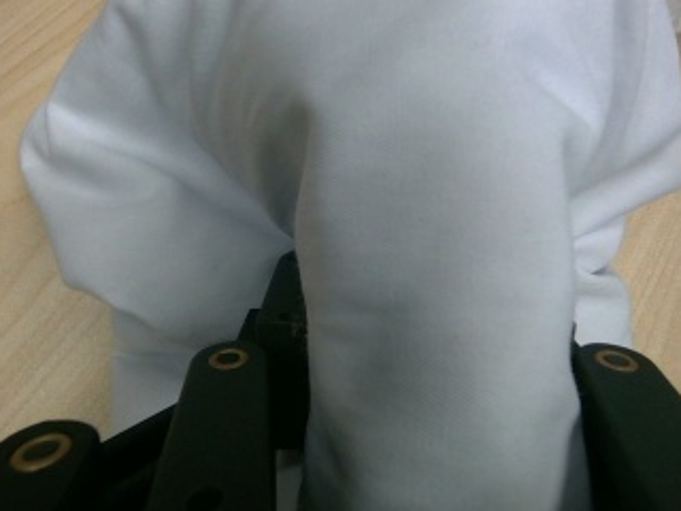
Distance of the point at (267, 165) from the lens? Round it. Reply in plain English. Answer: Close to 0.08 metres.
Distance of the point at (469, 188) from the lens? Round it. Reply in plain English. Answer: Close to 0.06 metres.
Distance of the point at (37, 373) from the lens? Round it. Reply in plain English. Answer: Close to 0.11 metres.
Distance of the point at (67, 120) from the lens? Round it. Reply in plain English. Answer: Close to 0.10 metres.
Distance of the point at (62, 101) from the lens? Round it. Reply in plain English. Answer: Close to 0.10 metres.
